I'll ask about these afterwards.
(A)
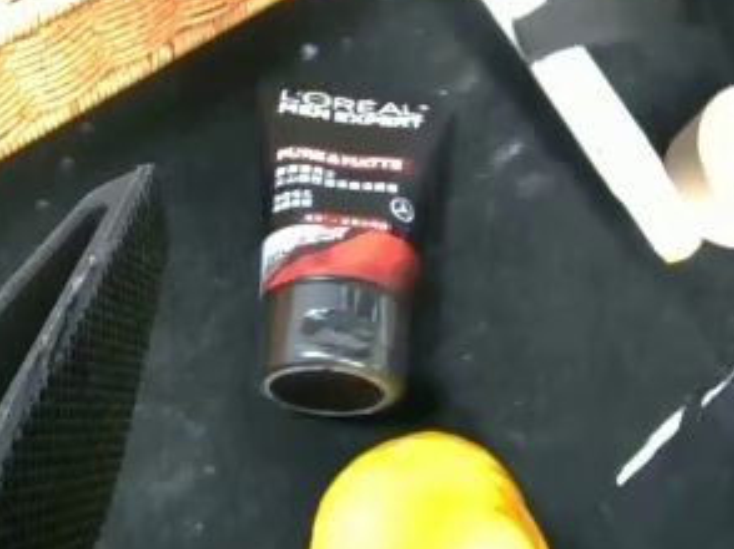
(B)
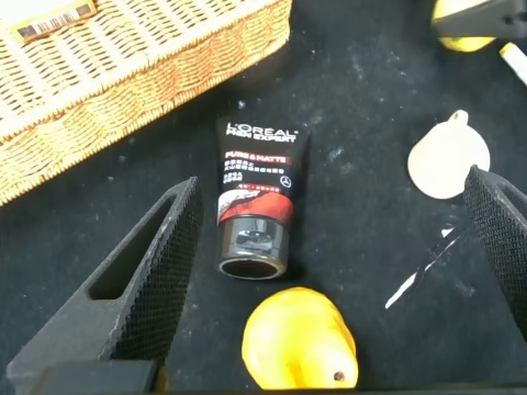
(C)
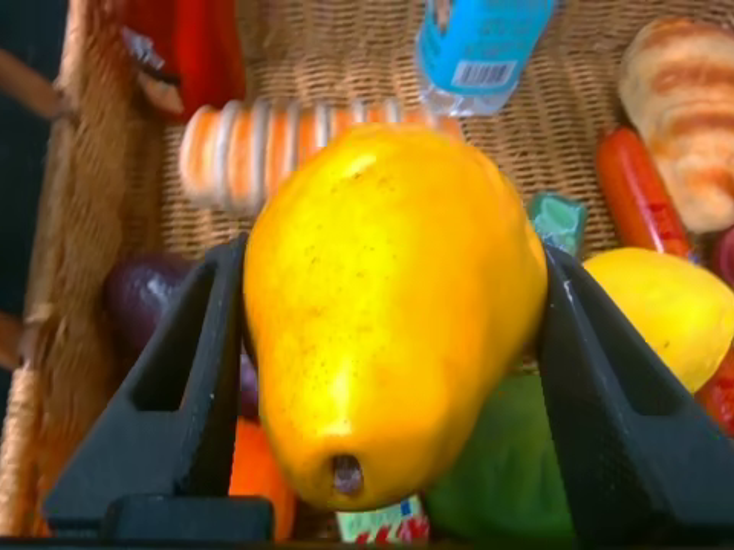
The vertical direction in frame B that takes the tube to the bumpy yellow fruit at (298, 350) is down.
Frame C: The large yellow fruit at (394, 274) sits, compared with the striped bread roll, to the left in the photo.
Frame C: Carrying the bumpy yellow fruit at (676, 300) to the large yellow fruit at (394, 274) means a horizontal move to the left in the frame.
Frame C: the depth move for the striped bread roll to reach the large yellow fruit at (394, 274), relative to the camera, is closer
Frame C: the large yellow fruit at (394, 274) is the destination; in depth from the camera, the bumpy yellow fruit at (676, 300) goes closer
